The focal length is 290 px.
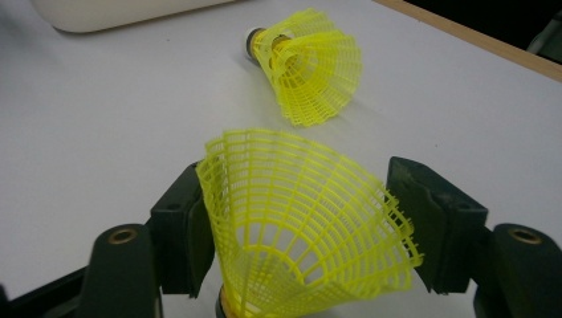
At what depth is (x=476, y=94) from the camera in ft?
0.827

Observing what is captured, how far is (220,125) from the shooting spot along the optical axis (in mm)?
200

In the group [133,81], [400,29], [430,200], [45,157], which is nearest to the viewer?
[430,200]

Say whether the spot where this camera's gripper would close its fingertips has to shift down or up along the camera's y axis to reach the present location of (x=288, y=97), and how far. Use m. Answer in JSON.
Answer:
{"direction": "up", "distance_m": 0.052}

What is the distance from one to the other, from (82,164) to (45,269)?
6.1cm

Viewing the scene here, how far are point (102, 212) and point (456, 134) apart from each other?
9.42 inches

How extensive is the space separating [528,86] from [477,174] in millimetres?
149

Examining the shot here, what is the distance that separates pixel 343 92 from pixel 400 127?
0.165ft

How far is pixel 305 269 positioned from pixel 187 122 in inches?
5.10

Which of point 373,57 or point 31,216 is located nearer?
point 31,216

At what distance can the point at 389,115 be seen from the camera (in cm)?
22.2

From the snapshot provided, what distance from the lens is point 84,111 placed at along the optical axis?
19.7cm

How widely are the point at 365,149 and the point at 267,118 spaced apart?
72 mm

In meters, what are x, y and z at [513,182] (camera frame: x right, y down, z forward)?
(0.154, 0.015, 0.188)

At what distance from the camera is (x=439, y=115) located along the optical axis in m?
0.227

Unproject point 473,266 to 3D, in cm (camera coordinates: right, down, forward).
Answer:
(4.7, 2.6, 7.0)

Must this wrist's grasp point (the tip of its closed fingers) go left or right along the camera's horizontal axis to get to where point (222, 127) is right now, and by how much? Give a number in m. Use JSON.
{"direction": "left", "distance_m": 0.049}

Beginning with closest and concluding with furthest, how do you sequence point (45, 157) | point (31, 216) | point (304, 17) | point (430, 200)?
1. point (430, 200)
2. point (31, 216)
3. point (45, 157)
4. point (304, 17)

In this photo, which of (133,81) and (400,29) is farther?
(400,29)

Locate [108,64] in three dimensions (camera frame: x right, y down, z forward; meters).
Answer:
(-0.142, -0.078, 0.235)

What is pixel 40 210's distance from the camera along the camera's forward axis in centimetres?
14.9

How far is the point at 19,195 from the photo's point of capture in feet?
0.502

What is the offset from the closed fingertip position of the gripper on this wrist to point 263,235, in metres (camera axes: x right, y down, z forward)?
(-0.017, 0.028, 0.019)

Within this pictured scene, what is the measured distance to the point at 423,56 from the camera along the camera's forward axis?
28.8 centimetres

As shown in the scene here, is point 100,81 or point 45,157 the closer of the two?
point 45,157

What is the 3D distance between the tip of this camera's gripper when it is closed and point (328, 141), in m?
0.091

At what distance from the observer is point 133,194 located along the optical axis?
159 millimetres
